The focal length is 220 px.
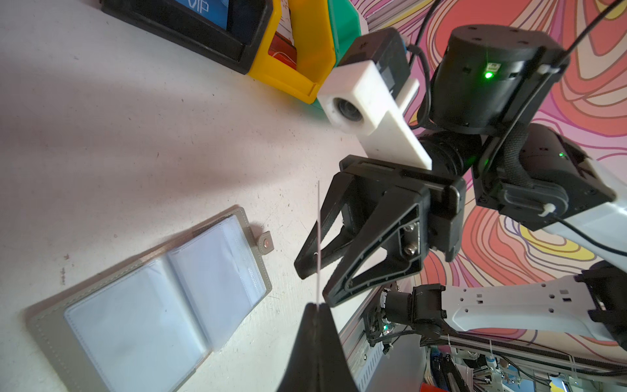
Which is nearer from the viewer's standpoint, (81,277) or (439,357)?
(81,277)

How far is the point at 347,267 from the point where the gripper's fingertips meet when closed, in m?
0.044

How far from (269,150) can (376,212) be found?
0.194 metres

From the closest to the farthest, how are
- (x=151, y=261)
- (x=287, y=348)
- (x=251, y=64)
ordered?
(x=151, y=261)
(x=251, y=64)
(x=287, y=348)

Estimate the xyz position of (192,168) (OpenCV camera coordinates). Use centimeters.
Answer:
(-11.8, -2.2, 21.2)

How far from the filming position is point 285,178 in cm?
31.4

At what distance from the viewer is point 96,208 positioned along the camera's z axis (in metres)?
0.156

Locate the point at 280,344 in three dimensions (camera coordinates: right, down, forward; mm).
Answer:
(-43, 177, 274)

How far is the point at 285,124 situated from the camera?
329 millimetres

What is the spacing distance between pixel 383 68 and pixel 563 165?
17.7cm

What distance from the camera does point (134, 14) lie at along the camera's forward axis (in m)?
0.159

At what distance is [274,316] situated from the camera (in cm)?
27.1

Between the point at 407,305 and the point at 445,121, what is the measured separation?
397mm

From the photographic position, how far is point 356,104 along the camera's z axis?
114 mm

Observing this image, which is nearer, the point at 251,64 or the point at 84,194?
the point at 84,194

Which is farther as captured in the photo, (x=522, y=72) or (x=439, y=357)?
(x=439, y=357)

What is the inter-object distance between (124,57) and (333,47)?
0.803 ft

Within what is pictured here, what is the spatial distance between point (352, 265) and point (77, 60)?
23.4cm

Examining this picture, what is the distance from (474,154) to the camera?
211 millimetres

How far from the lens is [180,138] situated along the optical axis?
0.206 meters

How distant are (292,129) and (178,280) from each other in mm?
239

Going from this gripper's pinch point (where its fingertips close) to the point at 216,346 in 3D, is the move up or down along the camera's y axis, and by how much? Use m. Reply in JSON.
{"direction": "down", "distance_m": 0.086}

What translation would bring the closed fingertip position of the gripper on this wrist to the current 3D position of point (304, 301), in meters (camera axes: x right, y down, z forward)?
(-0.014, 0.096, 0.223)

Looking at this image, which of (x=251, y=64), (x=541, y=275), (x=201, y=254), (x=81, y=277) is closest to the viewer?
(x=81, y=277)

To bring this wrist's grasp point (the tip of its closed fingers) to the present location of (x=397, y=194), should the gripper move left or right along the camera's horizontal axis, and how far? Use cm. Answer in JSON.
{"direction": "right", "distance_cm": 5.5}

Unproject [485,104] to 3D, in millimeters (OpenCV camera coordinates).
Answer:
(127, -61, 163)

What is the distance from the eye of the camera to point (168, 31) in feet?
0.588
